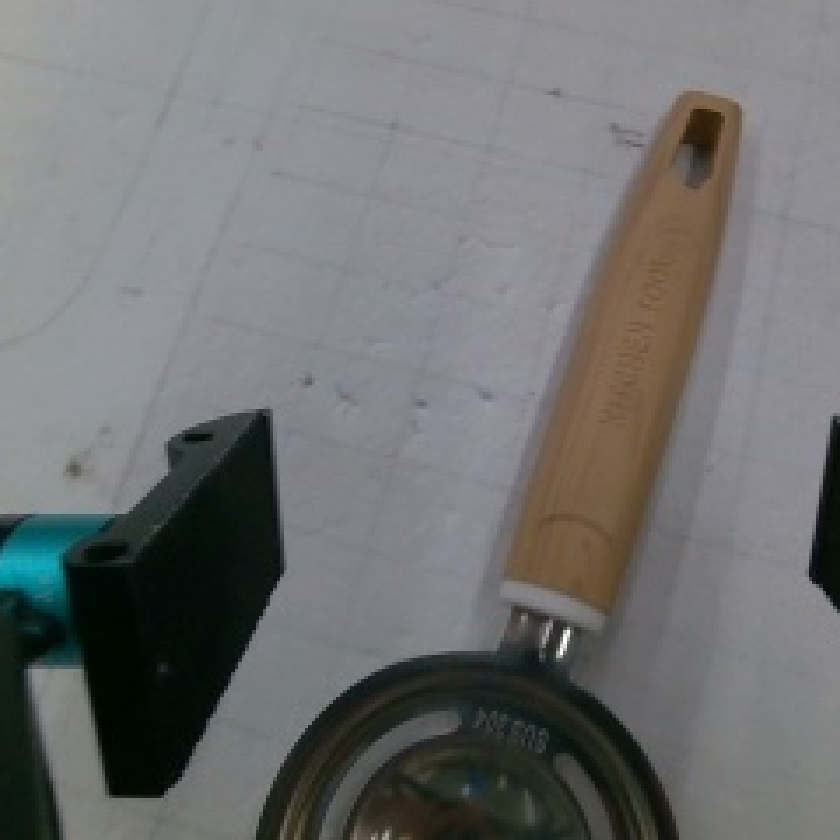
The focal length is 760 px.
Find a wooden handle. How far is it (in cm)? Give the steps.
Pixel: (610, 428)
Opposite edges: (575, 339), (682, 371)
Size in the image = √((682 − 575)² + (371 − 339)²) = 112 px
Physical size ≈ 2.2 cm
Depth = focal length × physical size ÷ size in the image = 760 × 2.2 ÷ 112 = 14.9 cm
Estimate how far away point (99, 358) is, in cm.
16.8
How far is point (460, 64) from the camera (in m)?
0.189
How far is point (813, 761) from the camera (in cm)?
14.6
